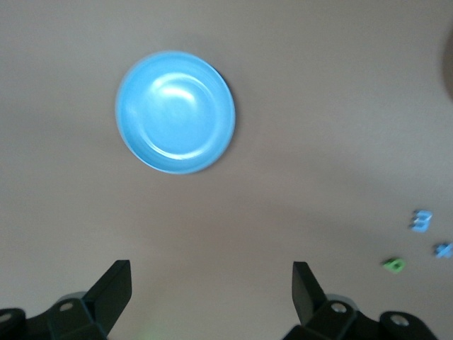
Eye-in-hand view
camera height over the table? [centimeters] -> 48.9
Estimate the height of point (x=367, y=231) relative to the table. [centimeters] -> 0.0
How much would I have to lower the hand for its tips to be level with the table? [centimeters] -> 34.3
